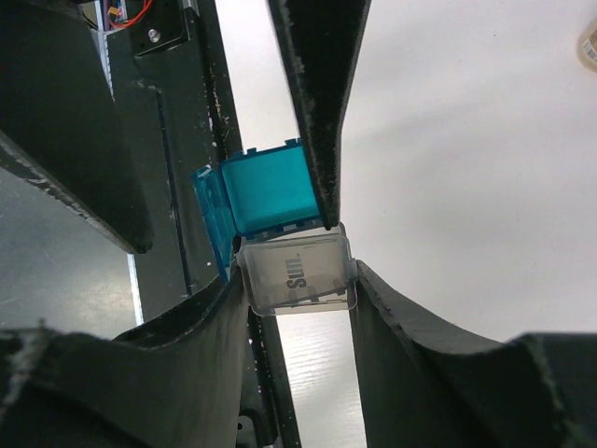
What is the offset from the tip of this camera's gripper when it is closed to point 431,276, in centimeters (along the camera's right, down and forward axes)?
(11.8, 2.9, 18.2)

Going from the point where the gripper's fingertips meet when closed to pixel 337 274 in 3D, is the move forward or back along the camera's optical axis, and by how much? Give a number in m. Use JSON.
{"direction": "back", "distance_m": 0.024}

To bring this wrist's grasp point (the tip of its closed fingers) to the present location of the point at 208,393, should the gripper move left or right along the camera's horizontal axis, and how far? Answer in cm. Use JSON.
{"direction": "left", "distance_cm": 2.0}

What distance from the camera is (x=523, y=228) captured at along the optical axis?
31.7 cm

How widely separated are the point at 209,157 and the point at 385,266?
21.9 cm

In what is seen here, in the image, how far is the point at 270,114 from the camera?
388 mm

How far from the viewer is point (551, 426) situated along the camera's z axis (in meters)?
0.034

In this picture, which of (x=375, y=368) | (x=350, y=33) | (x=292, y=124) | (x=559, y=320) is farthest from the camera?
(x=292, y=124)

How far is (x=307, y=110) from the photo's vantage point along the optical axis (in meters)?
0.079

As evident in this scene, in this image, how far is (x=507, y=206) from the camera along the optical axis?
322mm

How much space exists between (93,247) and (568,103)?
50.7 cm

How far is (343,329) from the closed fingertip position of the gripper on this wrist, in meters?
0.216

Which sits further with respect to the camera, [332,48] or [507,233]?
[507,233]

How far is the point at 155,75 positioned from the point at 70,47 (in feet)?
1.185

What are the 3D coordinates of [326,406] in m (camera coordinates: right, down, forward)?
(0.022, 0.170, 0.342)

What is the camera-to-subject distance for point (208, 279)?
382mm

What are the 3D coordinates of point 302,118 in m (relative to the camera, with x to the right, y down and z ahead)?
(0.000, -0.024, 0.081)

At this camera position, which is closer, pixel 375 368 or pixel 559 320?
pixel 375 368

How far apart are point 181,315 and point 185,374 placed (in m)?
0.025

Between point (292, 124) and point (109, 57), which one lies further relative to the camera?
point (109, 57)

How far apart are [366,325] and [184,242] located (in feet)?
1.039

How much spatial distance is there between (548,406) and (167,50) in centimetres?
48.3

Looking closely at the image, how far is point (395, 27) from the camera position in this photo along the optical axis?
0.365 meters

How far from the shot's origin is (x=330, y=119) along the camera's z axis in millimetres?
82

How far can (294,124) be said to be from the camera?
381 millimetres

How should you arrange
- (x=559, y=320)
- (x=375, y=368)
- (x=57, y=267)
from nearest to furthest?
(x=375, y=368)
(x=559, y=320)
(x=57, y=267)

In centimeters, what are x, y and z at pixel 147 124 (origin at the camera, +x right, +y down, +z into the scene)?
(-17.8, -11.7, 41.8)
